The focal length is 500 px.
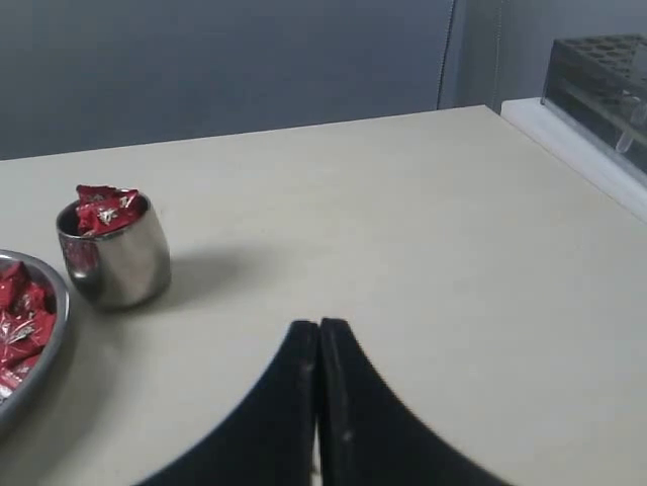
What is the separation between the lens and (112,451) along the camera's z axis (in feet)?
0.979

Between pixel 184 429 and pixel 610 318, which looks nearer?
pixel 184 429

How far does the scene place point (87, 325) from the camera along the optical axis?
1.263 feet

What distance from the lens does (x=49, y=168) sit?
0.614m

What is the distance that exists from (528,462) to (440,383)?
0.066 metres

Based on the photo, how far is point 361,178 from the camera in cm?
55.7

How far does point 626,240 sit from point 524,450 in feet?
0.812

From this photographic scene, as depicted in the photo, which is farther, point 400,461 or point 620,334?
point 620,334

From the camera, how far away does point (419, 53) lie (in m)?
0.926

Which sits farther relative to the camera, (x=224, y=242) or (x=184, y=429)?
(x=224, y=242)

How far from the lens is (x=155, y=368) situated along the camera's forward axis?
0.348 meters

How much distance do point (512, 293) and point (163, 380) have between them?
26.8 centimetres

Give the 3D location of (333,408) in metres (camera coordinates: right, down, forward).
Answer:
(0.002, 0.030, 0.082)

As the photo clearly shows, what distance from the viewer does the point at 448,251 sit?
442 millimetres

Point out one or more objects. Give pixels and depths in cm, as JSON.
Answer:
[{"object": "small steel cup", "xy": [113, 253], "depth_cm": 35.7}]

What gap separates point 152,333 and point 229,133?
0.585 metres

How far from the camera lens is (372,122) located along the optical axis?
27.19 inches

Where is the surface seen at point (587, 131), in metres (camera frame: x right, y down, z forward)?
(0.308, -0.105, 0.582)
